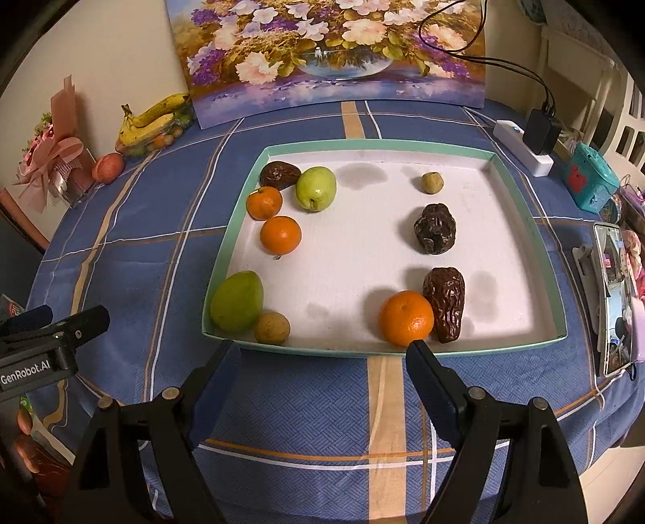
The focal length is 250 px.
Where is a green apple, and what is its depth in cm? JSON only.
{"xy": [317, 184], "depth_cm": 21.6}
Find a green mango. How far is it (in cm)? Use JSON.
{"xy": [238, 299], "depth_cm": 17.3}
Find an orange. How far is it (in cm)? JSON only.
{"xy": [406, 317], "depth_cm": 14.9}
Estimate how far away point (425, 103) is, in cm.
35.2
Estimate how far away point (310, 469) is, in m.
0.13
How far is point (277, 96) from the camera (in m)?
0.37
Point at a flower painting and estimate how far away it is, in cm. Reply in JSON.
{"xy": [227, 75], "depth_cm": 32.6}
